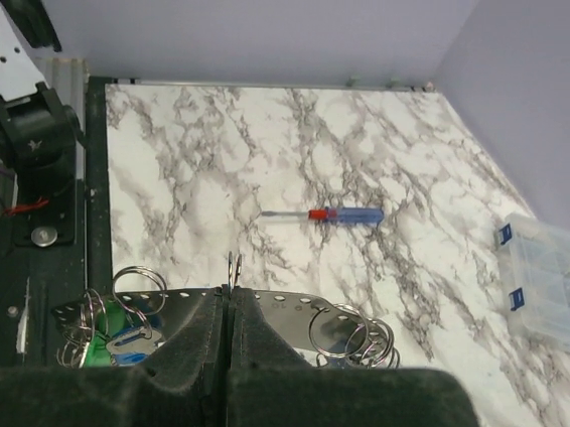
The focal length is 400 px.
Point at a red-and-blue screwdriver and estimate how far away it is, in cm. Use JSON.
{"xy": [338, 216], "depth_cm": 58.7}
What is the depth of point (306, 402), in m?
0.031
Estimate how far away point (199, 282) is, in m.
0.501
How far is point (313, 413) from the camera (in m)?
0.030
